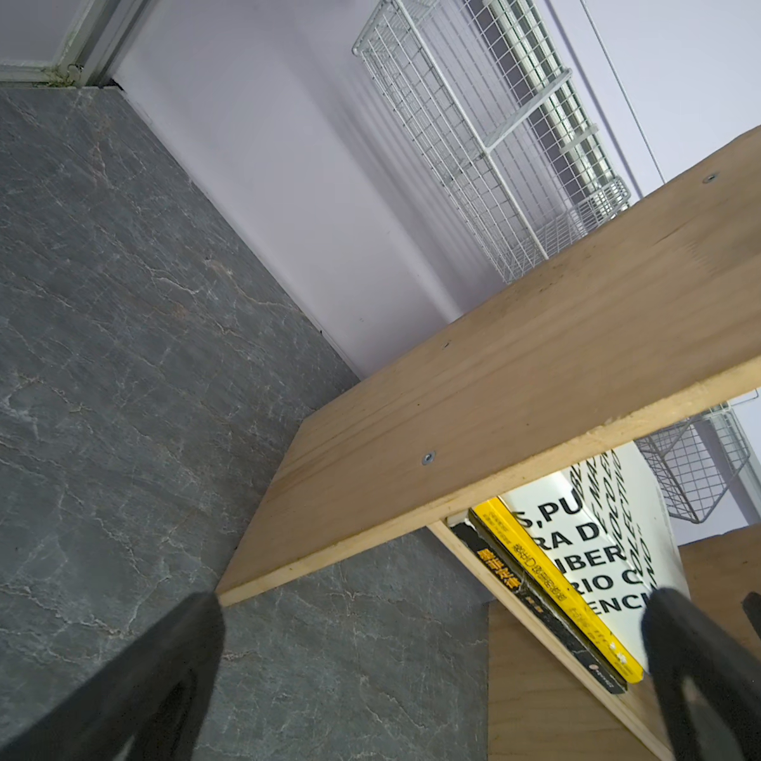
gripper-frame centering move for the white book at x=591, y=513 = right 3.8 in and down 3.4 in
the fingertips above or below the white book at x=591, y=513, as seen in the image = below
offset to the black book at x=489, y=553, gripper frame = right 1.6 in, down 4.2 in and forward 4.5 in
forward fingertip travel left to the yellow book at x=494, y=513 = 4.6 in
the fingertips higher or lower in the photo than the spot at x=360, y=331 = lower
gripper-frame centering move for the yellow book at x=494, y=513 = right 1.6 in and down 3.2 in
